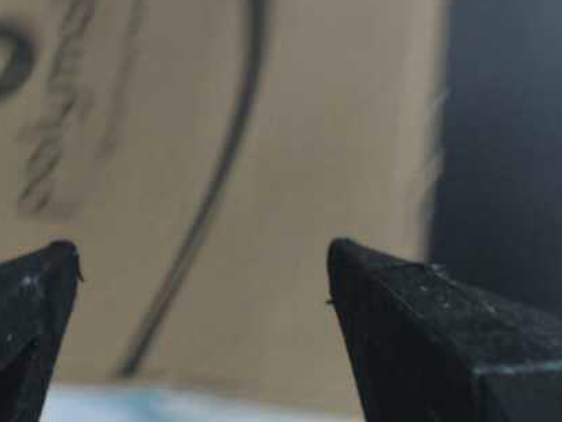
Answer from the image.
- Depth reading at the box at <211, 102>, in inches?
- ~10.9 in
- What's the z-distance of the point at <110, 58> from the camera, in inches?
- ~11.3 in
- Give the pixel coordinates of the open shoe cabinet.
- No open shoe cabinet visible
